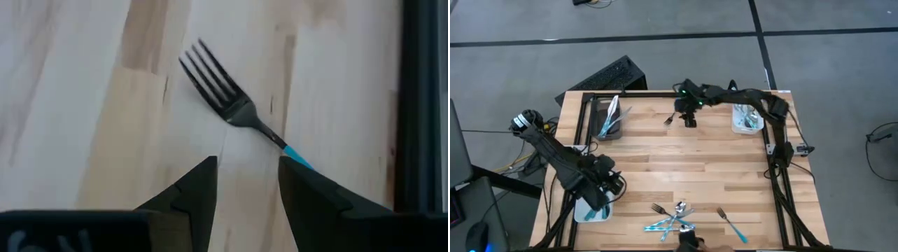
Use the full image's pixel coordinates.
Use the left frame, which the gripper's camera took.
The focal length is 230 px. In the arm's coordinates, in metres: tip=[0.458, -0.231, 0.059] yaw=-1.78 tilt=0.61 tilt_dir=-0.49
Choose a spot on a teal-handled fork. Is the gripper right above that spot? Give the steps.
Teal-handled fork: at (231, 105)
Where the gripper would land: (228, 170)
Gap right in the picture ≈ 0.000 m
Gap up in the picture ≈ 0.046 m
Picture right, in the arm's axes = (cos(yaw), sin(yaw)) = (cos(-1.78), sin(-1.78)) = (-0.208, -0.978)
Picture up, in the arm's axes = (-sin(yaw), cos(yaw)) = (0.978, -0.208)
Move = gap right × picture right + gap up × picture up = 0.000 × (-0.208, -0.978) + 0.046 × (0.978, -0.208) = (0.045, -0.010) m
Goal = tip + move = (0.458, -0.231) + (0.045, -0.010) = (0.503, -0.241) m
Length of the move = √(0.045² + (-0.010)²) = 0.046 m
Lined up (within 0.02 m)? 0.046 ≥ 0.02, so no
